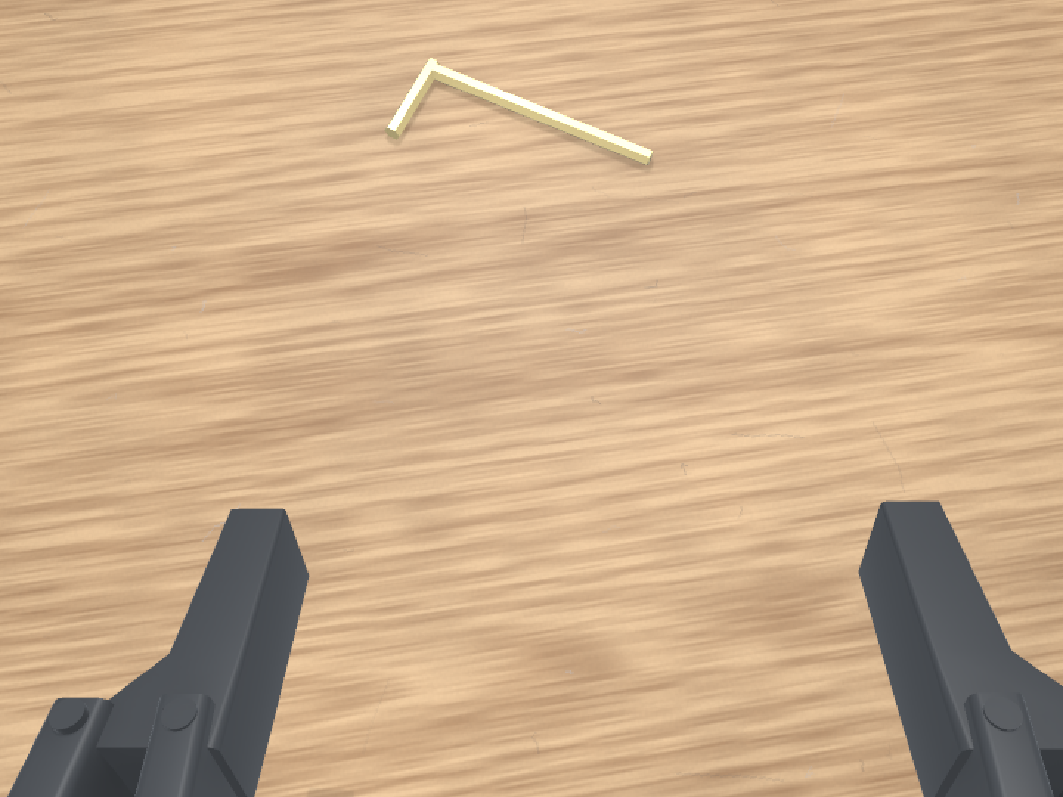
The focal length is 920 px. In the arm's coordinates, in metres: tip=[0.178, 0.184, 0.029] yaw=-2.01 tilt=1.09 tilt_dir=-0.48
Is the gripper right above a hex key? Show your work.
Hex key: pixel (510, 104)
Where the gripper would land, going straight down: (557, 592)
Error right in the image ~ -0.012 m
Error up in the image ~ 0.134 m
Image right, in the arm's axes = (cos(yaw), sin(yaw)) = (cos(-2.01), sin(-2.01)) = (-0.425, -0.905)
Image up, in the arm's axes = (-sin(yaw), cos(yaw)) = (0.905, -0.425)
Move = error right * image right + error up * image up = -0.012 * (-0.425, -0.905) + 0.134 * (0.905, -0.425) = (0.126, -0.046) m
Target = tip + move = (0.178, 0.184) + (0.126, -0.046) = (0.304, 0.138) m
Distance to move = sqrt(0.126**2 + (-0.046)**2) = 0.134 m
Lined up (within 0.02 m)? 0.134 >= 0.02, so no
